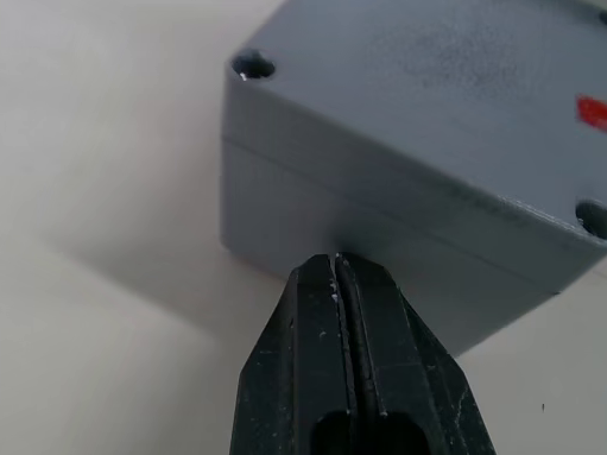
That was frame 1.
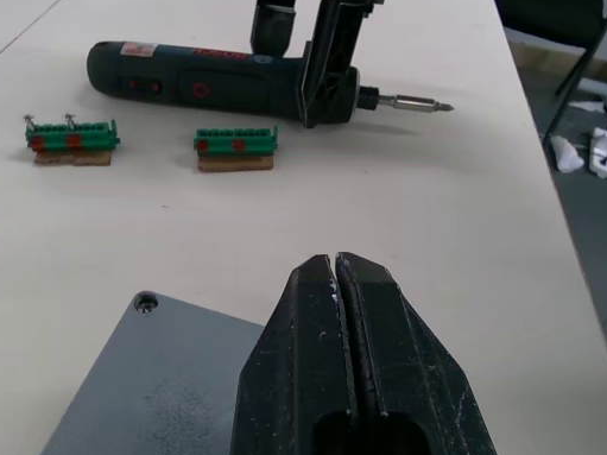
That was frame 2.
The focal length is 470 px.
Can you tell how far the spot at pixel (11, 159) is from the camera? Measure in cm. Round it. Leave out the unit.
25
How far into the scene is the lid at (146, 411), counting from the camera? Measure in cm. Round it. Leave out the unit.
12
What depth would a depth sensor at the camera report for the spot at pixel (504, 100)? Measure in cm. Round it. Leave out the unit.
36
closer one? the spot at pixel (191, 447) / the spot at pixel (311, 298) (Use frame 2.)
spot at pixel (311, 298)
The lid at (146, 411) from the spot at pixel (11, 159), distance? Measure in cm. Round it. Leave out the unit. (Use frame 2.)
20
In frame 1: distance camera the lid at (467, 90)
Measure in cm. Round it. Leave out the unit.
9
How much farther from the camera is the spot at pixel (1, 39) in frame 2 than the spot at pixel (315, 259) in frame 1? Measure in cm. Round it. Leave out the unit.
24
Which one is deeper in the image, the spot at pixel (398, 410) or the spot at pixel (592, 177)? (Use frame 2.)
spot at pixel (592, 177)
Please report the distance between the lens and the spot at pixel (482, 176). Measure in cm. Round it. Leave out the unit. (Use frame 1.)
7
